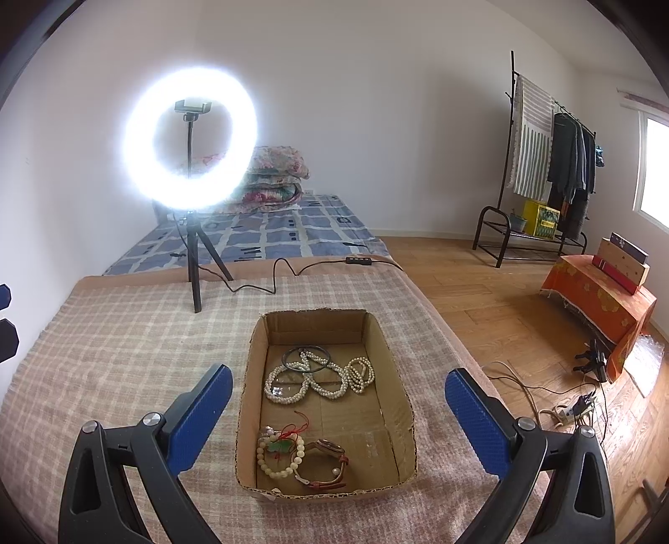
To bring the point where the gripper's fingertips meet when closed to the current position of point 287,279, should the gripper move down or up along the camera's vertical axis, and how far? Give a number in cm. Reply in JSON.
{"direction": "up", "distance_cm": 6.3}

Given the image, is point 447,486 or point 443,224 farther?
point 443,224

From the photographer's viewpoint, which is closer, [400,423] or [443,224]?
[400,423]

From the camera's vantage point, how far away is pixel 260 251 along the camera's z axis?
0.767 meters

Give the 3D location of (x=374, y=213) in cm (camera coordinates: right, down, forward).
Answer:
(26.8, -56.3, 180.1)

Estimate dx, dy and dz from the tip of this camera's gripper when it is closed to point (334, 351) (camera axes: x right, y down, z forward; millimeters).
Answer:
(-6, 58, 262)

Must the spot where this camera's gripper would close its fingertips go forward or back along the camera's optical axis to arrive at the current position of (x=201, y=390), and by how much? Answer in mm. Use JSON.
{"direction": "back", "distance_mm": 45}

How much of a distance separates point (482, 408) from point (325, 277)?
544mm

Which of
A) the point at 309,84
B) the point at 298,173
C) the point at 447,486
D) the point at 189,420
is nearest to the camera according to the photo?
the point at 189,420

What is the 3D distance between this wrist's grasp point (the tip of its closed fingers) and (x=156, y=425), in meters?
0.092

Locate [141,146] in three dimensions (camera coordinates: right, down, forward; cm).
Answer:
(-37.1, -27.3, 32.1)

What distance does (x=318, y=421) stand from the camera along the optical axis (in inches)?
11.27

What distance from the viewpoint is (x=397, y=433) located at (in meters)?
0.253

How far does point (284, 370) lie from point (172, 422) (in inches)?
11.57

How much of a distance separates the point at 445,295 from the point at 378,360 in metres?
1.006

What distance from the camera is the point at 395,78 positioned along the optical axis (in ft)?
4.211

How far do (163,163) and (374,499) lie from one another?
5.108ft

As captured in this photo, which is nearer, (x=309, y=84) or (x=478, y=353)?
(x=478, y=353)

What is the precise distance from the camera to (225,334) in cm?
41.6

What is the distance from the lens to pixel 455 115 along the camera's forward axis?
1459 mm

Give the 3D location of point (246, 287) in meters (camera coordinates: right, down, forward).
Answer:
(-0.205, -0.008, 0.555)

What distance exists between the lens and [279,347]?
39.1cm

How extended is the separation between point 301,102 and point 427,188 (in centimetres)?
109.6

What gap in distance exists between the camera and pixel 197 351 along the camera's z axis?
37.4cm

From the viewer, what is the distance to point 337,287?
57.3 centimetres

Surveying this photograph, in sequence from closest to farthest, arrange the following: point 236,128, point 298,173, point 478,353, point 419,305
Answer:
point 236,128 → point 419,305 → point 478,353 → point 298,173

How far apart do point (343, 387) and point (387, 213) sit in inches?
66.56
